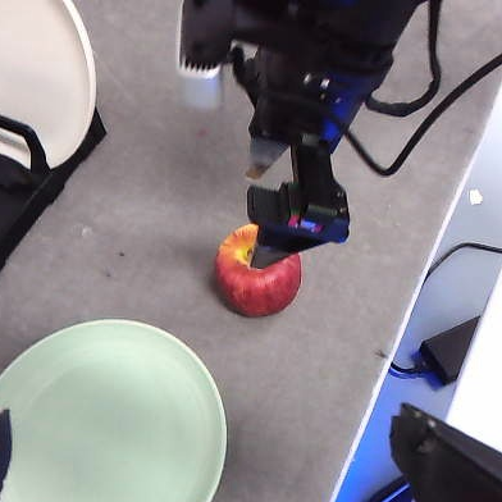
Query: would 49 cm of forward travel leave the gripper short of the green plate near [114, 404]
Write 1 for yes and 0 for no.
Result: 0
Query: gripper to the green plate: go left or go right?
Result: left
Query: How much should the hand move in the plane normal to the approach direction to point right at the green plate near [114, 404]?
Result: 7.4 cm left / 16.9 cm down
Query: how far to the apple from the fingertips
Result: 32.0 cm
